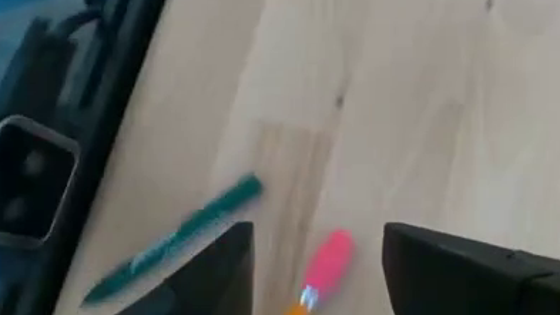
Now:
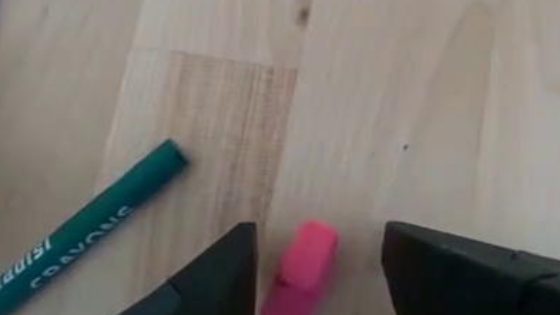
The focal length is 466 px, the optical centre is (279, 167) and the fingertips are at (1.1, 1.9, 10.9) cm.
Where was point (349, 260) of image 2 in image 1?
[361, 259]
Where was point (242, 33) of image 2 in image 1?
[300, 109]
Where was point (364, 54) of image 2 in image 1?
[374, 129]
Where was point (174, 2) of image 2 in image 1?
[260, 91]
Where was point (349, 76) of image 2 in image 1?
[365, 141]
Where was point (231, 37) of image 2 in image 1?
[293, 112]
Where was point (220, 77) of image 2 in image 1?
[285, 137]
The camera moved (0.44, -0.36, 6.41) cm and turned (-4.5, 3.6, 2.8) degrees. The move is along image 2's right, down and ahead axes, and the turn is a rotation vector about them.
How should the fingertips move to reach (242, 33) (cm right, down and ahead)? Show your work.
Match in image 1: (300, 109)
Lens distortion: small
Corrected for the turn = (300, 109) rotated by (4.5, -3.6, -2.8) degrees = (267, 71)
Parallax in y = 71 − 33 = 38 px
Pixels from centre = 71 − 167 = -96 px
Depth = (focal length × move down − pixels from centre × move ahead) / parallax = (466 × (-0.36) − (-96) × 6.41) / 38 = (-167.76 − (-615.36)) / 38 = 447.6 / 38 = 11.8 cm
Right of the camera = (x − centre x) × depth / focal length = (242 − 279) × 11.8 / 466 = -0.9 cm
Down from the camera = (y − centre y) × depth / focal length = (33 − 167) × 11.8 / 466 = -3.4 cm
Offset = (right, down, depth) − fingertips = (-0.9, -3.4, 11.8) − (1.1, 1.9, 10.9) = (-2.0, -5.3, 0.9) cm
Is that point where the fingertips would close? no
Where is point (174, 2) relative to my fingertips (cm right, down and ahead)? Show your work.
Match in image 1: (260, 91)
Lens distortion: small
Corrected for the turn = (260, 91) rotated by (4.5, -3.6, -2.8) degrees = (225, 54)
Parallax in y = 54 − 2 = 52 px
Pixels from centre = 54 − 167 = -113 px
Depth = (focal length × move down − pixels from centre × move ahead) / parallax = (466 × (-0.36) − (-113) × 6.41) / 52 = (-167.76 − (-724.33)) / 52 = 556.57 / 52 = 10.7 cm
Right of the camera = (x − centre x) × depth / focal length = (174 − 279) × 10.7 / 466 = -2.4 cm
Down from the camera = (y − centre y) × depth / focal length = (2 − 167) × 10.7 / 466 = -3.8 cm
Offset = (right, down, depth) − fingertips = (-2.4, -3.8, 10.7) − (1.1, 1.9, 10.9) = (-3.5, -5.7, -0.2) cm
Is that point where the fingertips would close? no
